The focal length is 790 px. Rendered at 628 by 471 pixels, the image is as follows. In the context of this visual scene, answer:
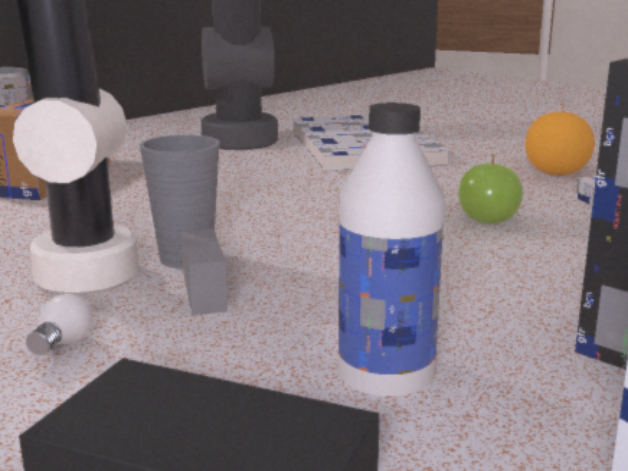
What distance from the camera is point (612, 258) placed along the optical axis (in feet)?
1.64

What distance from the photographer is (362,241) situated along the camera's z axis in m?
0.46

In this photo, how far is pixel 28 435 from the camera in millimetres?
386

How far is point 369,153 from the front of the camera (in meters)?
0.46

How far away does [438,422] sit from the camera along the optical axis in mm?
459

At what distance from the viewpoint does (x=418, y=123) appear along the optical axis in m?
0.45

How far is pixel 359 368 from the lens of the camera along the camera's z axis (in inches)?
19.17

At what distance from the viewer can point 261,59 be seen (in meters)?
1.06

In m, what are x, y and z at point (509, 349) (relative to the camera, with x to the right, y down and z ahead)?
(0.135, 0.079, 0.542)

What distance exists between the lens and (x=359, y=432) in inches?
15.13
